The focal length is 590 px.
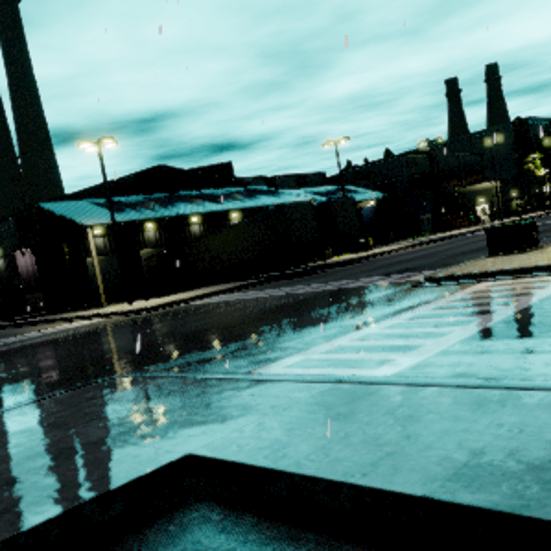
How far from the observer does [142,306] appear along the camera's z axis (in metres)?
31.6

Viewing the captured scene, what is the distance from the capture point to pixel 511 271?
58.3 feet

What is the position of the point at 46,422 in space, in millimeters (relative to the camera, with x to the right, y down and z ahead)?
(-3245, 2097, 7866)

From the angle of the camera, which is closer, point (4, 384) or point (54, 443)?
point (54, 443)

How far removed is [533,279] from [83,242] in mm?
34133

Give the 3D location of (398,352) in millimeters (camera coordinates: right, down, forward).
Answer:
(1992, 1340, 10052)

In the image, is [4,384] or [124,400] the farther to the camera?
[4,384]

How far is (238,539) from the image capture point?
15.4 ft

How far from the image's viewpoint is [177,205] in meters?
45.6

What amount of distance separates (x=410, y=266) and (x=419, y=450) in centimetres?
2563

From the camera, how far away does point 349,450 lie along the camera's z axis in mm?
5080

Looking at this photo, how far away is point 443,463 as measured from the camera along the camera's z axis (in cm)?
452

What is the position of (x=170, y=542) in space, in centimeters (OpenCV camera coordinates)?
(-91, 229, 479)

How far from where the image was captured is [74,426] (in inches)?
292

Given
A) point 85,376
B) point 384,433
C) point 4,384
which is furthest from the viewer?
point 4,384

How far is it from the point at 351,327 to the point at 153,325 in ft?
36.2

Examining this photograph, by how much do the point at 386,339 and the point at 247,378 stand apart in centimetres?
377

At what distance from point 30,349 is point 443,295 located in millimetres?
15015

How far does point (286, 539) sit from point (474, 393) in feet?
8.70

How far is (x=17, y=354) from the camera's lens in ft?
67.0

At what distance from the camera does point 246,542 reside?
15.2ft

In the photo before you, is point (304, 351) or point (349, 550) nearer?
point (349, 550)

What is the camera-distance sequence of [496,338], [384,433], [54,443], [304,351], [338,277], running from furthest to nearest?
[338,277] > [304,351] > [496,338] > [54,443] > [384,433]
